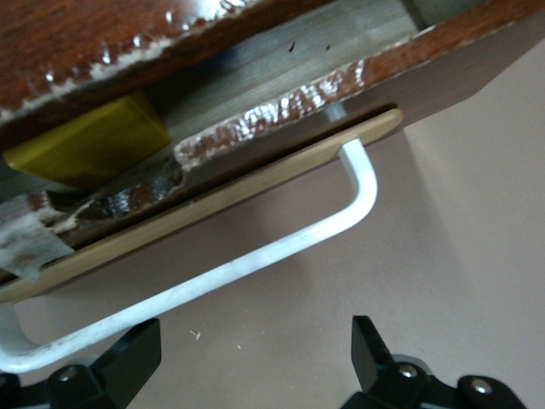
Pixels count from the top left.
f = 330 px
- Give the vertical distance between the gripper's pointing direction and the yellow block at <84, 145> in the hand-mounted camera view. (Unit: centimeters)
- 8.7 centimetres up.
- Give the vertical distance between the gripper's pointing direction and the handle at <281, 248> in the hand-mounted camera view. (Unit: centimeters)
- 4.9 centimetres up.
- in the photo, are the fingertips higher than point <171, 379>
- Yes.
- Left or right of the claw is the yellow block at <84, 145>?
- Left.
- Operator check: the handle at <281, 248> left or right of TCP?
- Right.
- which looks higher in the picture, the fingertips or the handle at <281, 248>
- The handle at <281, 248>.
